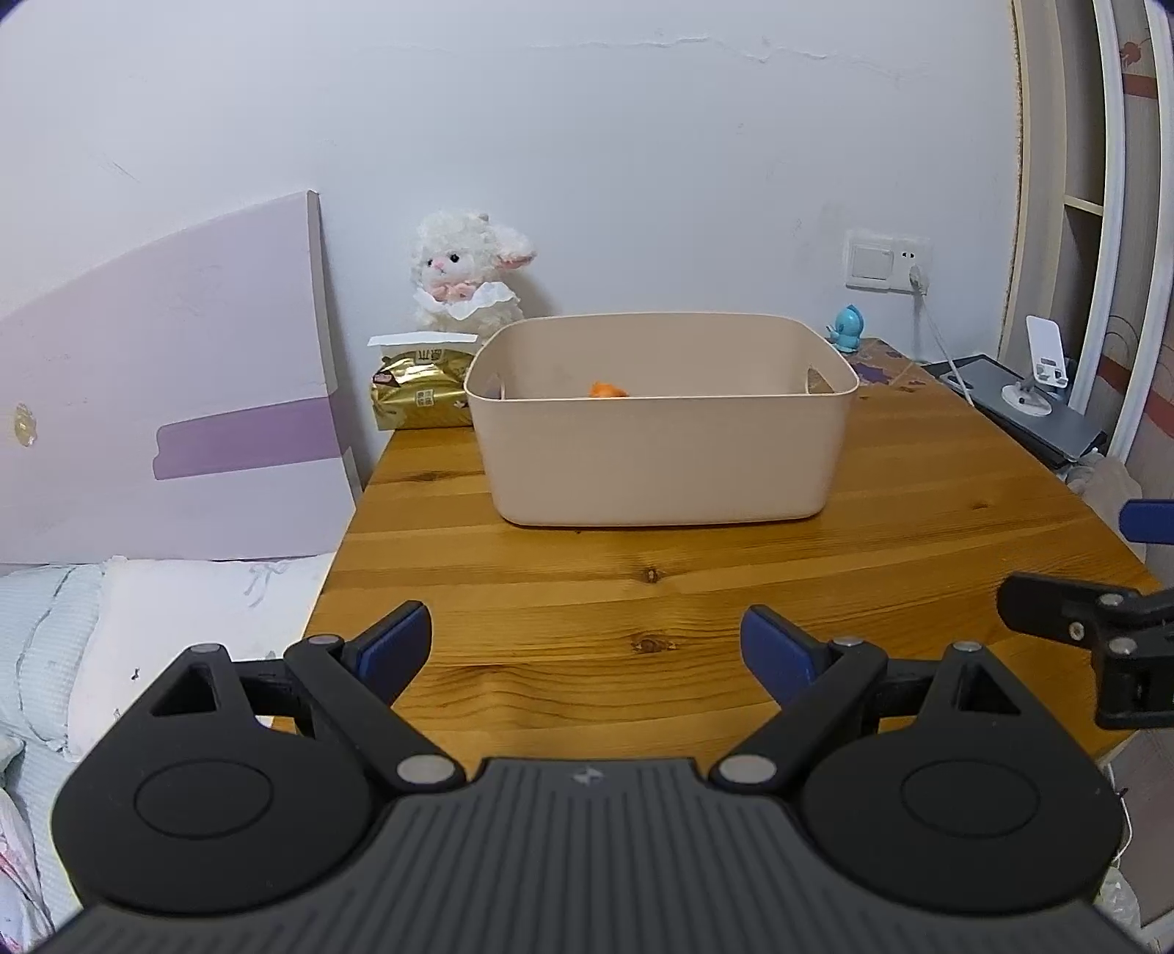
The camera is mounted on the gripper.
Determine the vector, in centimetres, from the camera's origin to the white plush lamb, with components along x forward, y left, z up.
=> 63.9, 14.6, 24.6
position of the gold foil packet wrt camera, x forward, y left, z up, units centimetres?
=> 59.1, 18.8, 10.3
